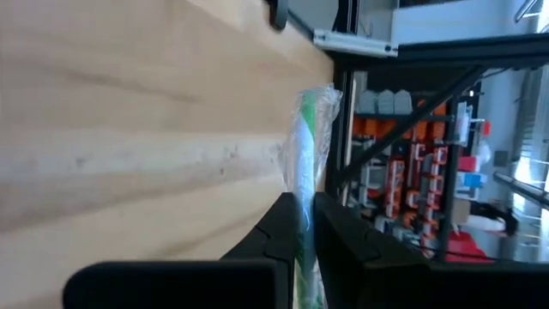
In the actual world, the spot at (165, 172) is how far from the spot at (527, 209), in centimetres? 514.5 centimetres or so.
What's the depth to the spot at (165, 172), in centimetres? The spot at (165, 172) sits about 19.4 centimetres away.
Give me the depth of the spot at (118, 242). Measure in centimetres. Its depth is about 16.7 centimetres.
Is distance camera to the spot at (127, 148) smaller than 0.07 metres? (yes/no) No.
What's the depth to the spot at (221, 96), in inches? The camera is 9.4 inches from the spot at (221, 96).
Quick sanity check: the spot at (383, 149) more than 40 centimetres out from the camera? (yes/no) Yes.
